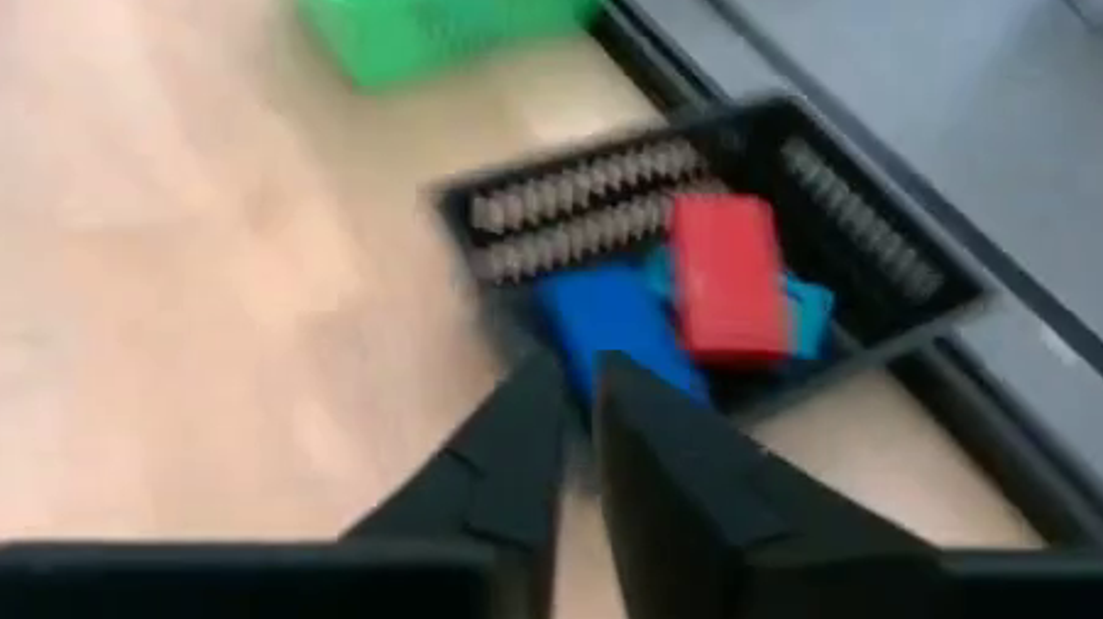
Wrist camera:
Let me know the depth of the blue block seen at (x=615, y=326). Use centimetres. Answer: 27.3 cm.
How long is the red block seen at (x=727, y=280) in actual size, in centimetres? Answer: 6.4 cm.
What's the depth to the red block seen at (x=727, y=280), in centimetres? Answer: 27.2 cm.
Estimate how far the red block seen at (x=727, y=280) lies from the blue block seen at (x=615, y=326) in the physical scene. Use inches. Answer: 1.6 in.
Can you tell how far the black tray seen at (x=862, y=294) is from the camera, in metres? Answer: 0.289 m.
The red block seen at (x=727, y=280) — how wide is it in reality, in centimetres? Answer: 3.8 cm.
